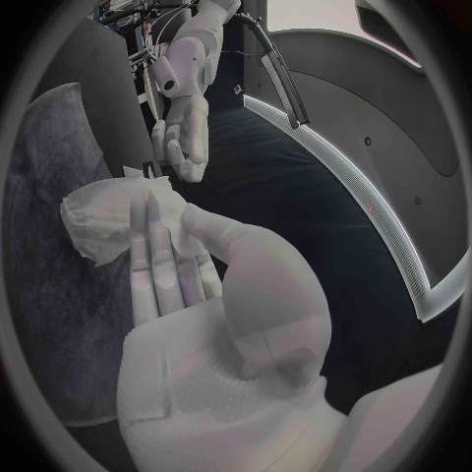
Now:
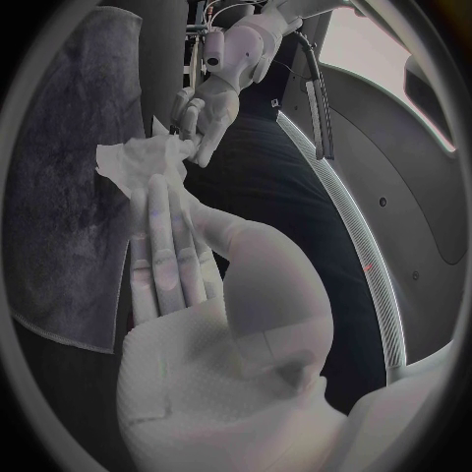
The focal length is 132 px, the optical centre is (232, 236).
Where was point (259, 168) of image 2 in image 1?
[239, 160]
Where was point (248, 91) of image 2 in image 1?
[208, 92]
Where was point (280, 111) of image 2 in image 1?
[245, 95]
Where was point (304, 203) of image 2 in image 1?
[292, 174]
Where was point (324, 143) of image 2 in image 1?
[296, 109]
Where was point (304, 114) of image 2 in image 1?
[268, 88]
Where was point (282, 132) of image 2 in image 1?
[252, 114]
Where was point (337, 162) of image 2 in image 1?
[313, 123]
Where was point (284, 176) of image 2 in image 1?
[266, 156]
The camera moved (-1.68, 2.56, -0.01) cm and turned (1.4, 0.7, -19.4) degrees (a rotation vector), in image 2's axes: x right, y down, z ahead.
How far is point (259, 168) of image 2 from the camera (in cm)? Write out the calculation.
In image 1: (239, 160)
Lens distortion: too large to triangulate
Depth ≈ 135.5 cm
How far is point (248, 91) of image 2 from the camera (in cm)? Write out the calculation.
In image 1: (208, 92)
Lens distortion: too large to triangulate
Depth ≈ 189.2 cm
